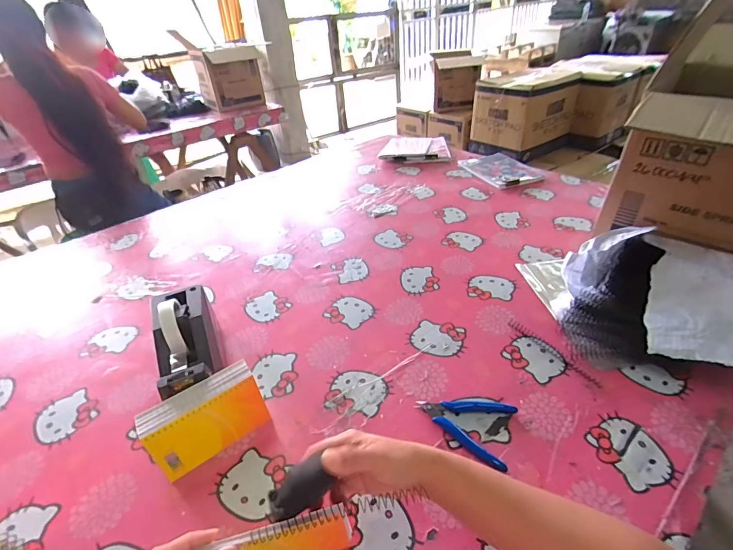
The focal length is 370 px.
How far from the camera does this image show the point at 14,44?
117.4cm

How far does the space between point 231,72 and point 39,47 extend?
2.868 ft

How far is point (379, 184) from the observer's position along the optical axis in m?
1.09

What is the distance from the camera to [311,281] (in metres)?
0.73

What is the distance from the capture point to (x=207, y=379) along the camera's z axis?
1.486ft

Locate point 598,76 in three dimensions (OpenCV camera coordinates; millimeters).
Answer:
(1204, -1031, 1921)

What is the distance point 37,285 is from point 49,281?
0.070ft

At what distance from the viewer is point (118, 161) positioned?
4.756ft

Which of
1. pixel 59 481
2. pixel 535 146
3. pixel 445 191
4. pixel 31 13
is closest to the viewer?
pixel 59 481

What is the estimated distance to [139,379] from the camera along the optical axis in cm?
56.0

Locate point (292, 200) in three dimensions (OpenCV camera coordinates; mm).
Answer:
(-209, -210, 1046)

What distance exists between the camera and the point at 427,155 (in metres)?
1.18

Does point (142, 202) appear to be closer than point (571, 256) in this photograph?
No

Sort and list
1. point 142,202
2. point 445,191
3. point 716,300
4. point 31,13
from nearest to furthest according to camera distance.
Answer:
point 716,300 < point 445,191 < point 31,13 < point 142,202

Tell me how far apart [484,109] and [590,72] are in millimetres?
567

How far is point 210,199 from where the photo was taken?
1100 mm

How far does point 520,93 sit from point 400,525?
193.9cm

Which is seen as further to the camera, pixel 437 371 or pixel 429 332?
pixel 429 332

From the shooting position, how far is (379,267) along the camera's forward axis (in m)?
0.75

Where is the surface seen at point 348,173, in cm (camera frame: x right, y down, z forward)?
(-5.7, -32.5, 118.3)

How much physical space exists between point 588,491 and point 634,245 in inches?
15.96

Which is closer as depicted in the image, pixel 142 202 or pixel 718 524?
pixel 718 524

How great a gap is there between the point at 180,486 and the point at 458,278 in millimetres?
534
